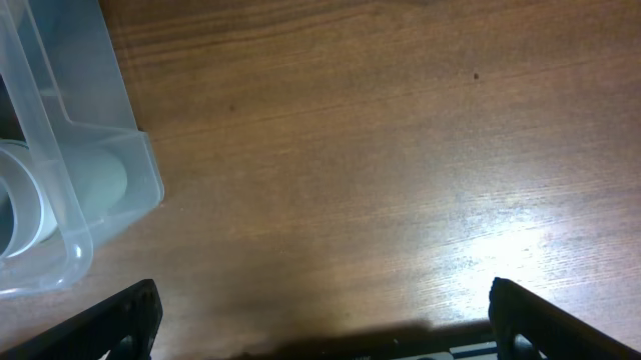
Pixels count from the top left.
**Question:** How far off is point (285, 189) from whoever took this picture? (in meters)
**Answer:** 0.314

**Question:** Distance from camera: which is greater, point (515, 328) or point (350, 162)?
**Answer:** point (350, 162)

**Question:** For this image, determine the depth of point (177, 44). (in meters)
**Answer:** 0.295

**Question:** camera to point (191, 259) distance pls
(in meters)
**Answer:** 0.330

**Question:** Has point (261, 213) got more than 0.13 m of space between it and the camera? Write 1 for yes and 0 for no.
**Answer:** 1

